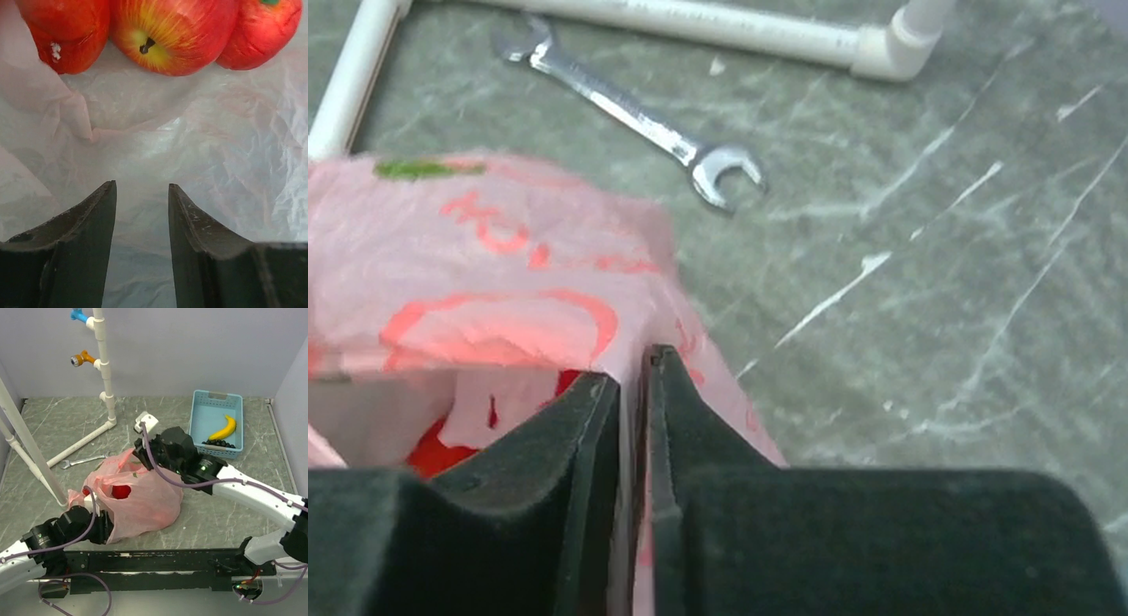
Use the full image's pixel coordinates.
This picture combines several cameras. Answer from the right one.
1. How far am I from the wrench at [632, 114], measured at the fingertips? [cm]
It's 34.4 cm.
